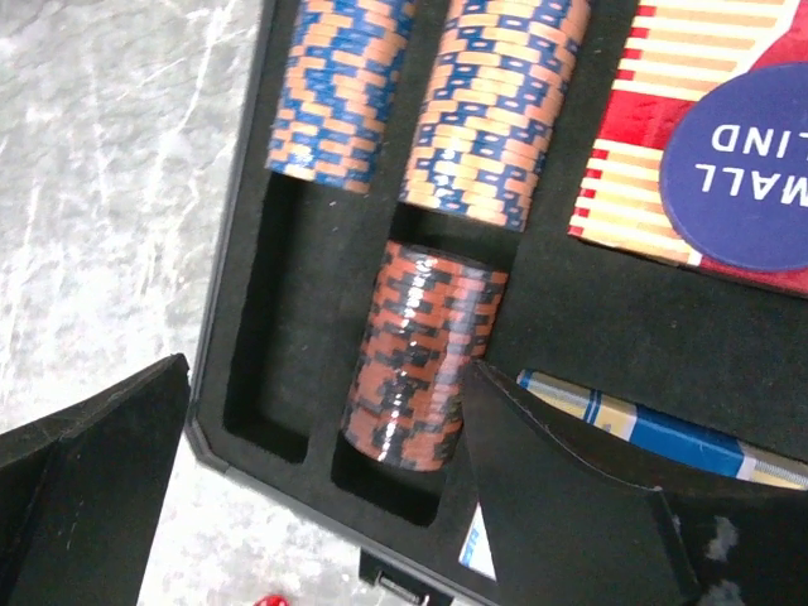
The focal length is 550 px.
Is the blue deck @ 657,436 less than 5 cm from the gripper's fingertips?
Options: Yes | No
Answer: No
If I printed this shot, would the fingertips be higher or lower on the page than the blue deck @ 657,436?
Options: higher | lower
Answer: higher
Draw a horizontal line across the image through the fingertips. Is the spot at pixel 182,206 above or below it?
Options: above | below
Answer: above
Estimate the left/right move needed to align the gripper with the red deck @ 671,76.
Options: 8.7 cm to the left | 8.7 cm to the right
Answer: 8.7 cm to the right
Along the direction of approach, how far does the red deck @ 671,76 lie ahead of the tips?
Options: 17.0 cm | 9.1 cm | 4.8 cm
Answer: 4.8 cm
